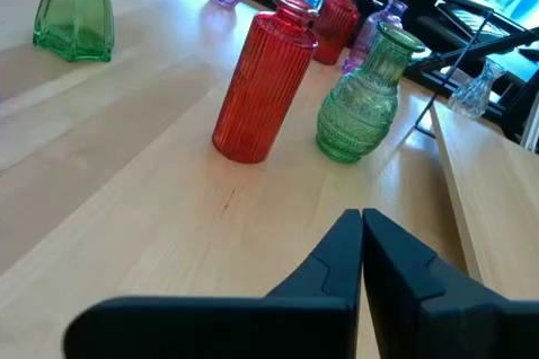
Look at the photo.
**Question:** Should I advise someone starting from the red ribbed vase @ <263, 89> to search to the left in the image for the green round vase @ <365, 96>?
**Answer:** no

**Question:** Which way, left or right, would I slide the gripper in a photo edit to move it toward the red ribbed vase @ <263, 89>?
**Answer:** left

